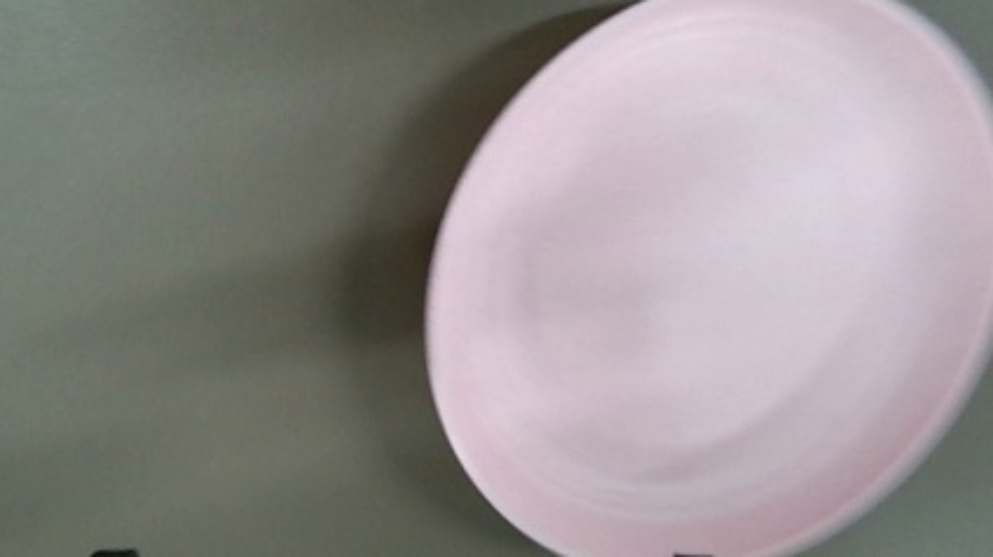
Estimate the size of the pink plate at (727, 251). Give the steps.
Physical size ≈ 19.8 cm
Edges: (494, 503), (952, 44)
Size in the image = sqrt((952 - 494)^2 + (503 - 44)^2) = 648 px
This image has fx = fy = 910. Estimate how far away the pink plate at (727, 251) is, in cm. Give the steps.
Distance = focal length * physical size / size in the image = 910 * 19.8 / 648 = 27.8 cm
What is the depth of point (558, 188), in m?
0.281
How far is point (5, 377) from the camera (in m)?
0.264
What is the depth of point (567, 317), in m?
0.295
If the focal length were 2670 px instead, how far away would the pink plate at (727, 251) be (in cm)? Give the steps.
Distance = focal length * physical size / size in the image = 2670 * 19.8 / 648 = 81.6 cm
